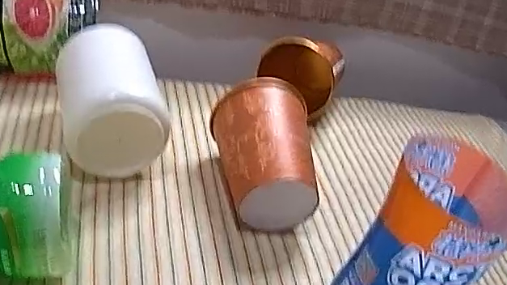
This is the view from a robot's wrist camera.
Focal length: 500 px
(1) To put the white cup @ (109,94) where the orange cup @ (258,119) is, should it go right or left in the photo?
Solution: right
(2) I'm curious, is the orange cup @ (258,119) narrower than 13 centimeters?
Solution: Yes
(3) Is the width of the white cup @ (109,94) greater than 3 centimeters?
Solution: Yes
